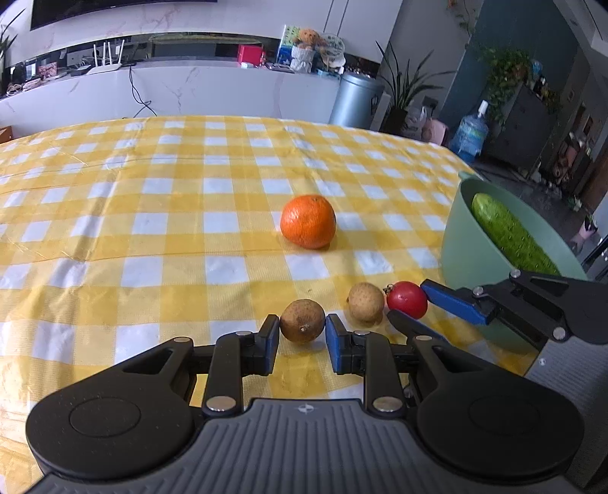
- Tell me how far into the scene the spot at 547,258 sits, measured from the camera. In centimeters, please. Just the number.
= 18.8
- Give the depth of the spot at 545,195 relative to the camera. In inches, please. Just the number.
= 100.5
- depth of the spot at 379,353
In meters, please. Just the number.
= 0.086
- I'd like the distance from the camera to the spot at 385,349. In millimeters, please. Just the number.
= 88
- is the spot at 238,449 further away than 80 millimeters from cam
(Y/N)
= N
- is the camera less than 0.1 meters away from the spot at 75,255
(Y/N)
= N
